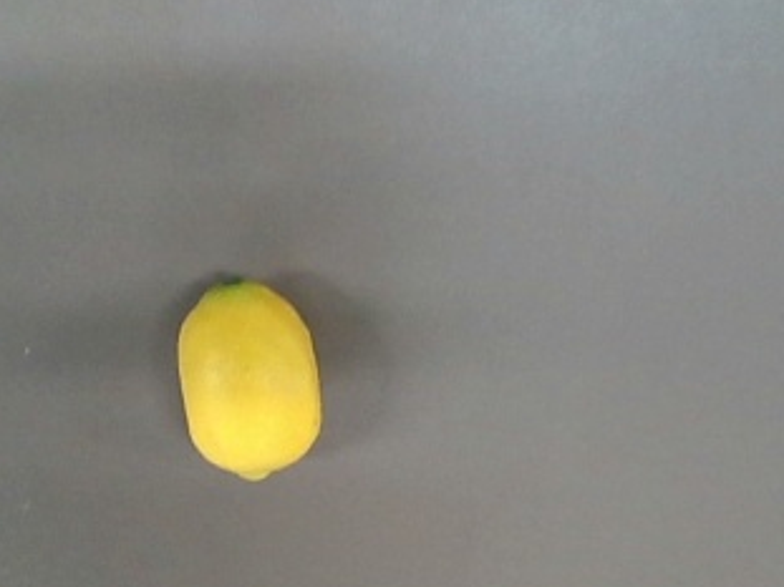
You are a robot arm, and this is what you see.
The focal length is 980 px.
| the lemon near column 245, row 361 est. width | 5.9 cm |
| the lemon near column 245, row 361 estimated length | 8.8 cm |
